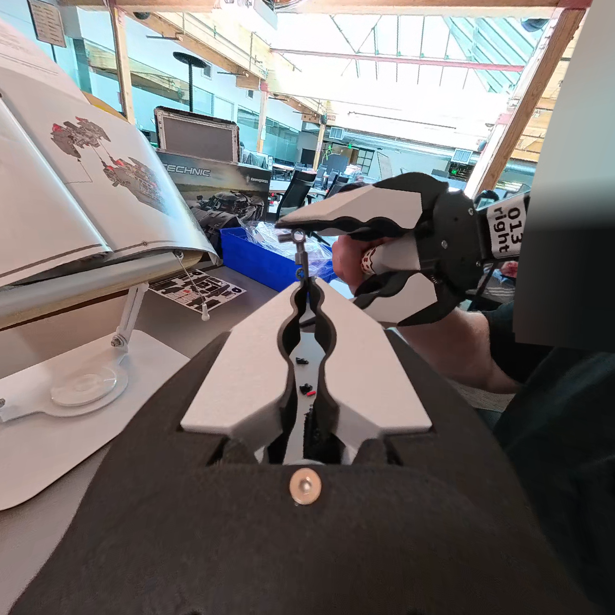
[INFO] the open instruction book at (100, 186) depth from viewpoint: 25.2 centimeters
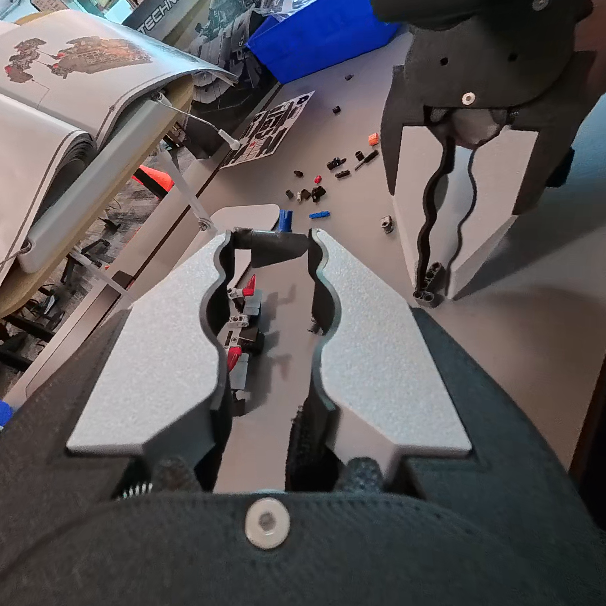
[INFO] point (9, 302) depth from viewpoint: 27.8 centimeters
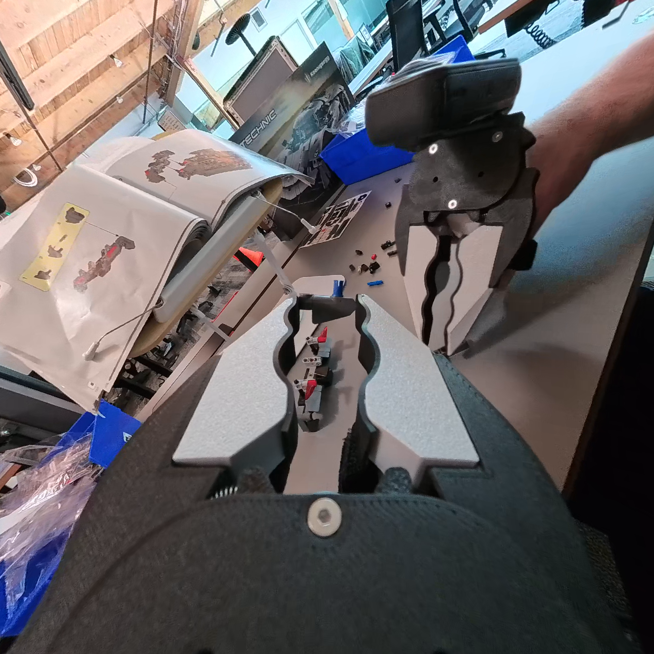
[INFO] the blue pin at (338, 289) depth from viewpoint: 14.5 centimeters
